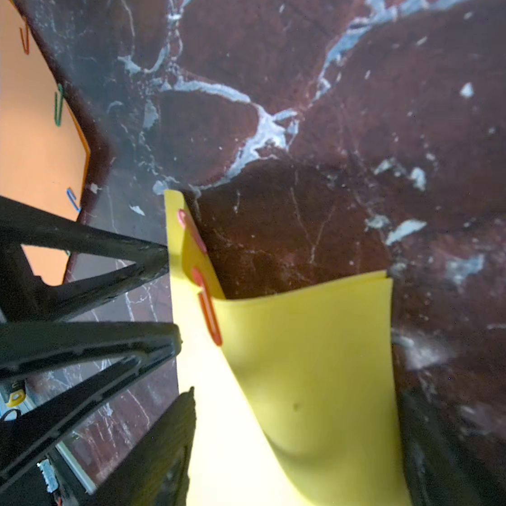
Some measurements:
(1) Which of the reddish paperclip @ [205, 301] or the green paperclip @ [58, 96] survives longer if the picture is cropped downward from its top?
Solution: the reddish paperclip
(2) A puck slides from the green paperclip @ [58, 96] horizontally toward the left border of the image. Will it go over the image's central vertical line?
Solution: no
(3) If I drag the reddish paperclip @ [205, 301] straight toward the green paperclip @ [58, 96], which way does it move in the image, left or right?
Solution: left
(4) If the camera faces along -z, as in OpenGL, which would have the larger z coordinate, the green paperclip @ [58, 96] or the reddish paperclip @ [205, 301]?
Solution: the reddish paperclip
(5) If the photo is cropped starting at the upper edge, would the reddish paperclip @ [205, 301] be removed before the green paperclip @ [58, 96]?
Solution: no
